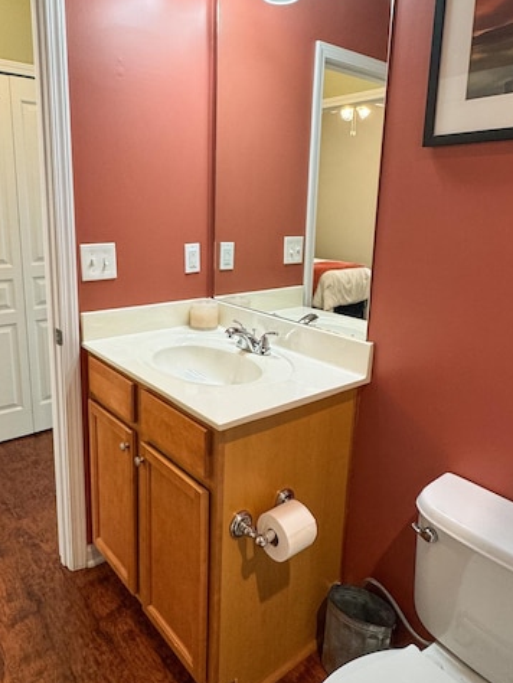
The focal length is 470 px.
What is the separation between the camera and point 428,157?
3.84ft

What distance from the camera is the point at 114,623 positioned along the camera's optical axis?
5.30 ft

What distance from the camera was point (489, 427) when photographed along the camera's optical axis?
3.87 feet

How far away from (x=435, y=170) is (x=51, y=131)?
1118mm

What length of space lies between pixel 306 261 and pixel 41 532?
1.57 m

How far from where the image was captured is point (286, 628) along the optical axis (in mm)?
1449

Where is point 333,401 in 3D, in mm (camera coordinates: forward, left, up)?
(1349, -208, -156)

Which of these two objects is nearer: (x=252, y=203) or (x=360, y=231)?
(x=360, y=231)

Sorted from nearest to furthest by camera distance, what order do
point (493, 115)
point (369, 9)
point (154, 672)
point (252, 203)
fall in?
point (493, 115) → point (369, 9) → point (154, 672) → point (252, 203)

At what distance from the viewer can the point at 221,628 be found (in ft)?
4.11

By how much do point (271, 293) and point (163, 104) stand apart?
0.78 metres

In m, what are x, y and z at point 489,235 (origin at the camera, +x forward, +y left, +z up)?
(1.10, -0.53, 0.25)

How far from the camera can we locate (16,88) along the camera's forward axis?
2.24m

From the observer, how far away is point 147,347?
1.58 metres

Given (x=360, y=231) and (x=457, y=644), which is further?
(x=360, y=231)

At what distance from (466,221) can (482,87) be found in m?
0.30

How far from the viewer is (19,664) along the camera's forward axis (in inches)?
57.0

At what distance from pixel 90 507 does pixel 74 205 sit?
1104 millimetres

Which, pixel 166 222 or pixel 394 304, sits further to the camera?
pixel 166 222

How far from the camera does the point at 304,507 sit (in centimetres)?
124

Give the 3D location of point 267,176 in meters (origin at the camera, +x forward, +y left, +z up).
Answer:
(1.71, -0.03, 0.62)

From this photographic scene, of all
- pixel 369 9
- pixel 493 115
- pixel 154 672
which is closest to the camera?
pixel 493 115

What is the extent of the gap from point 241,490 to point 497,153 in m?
0.98
